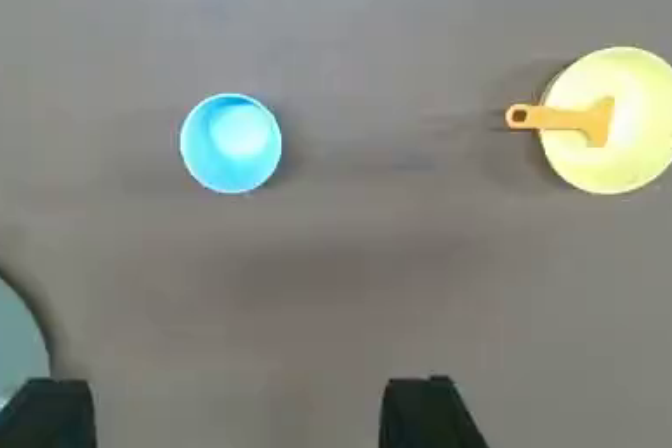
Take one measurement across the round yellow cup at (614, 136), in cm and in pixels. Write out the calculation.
Real span ≈ 11.9 cm
Edge pixels: (614, 47), (614, 193)
Apparent span = 193 - 47 = 146 px
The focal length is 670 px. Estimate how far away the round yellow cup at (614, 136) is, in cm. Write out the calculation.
Distance = focal length × real span / apparent span = 670 × 11.9 / 146 = 54.6 cm
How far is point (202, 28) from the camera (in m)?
0.570
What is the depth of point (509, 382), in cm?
63.8
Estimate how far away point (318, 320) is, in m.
0.628
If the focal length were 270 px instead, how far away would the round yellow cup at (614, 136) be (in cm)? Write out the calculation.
Distance = focal length × real span / apparent span = 270 × 11.9 / 146 = 22.0 cm
